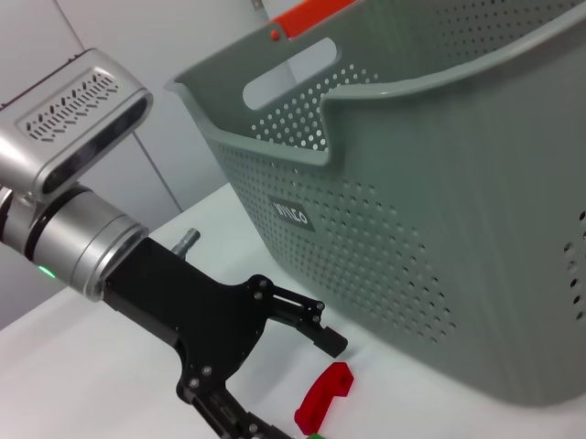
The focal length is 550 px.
From the camera's point of view, is point (289,116) or point (551,251) farther away?
Point (289,116) is the more distant one.
From the camera's point of view, is point (49,173) or point (147,81) farther away?
Point (147,81) is the more distant one.
From the camera's point of view, is point (456,236) or point (132,96) farther away?
Point (132,96) is the more distant one.
What's the length of the vector from point (551,251) to point (125,262)? Measure in mm.
It comes to 226 mm.
Estimate the distance from the camera to point (125,262). Measure in mm.
Estimated at 324 mm.
Measure how far point (132,96) and point (49,173) are from each other. Measure in mm.
Roughly 58 mm.
how far away is point (456,236) from point (289,116)
Measure in mm.
Straight line: 334 mm.
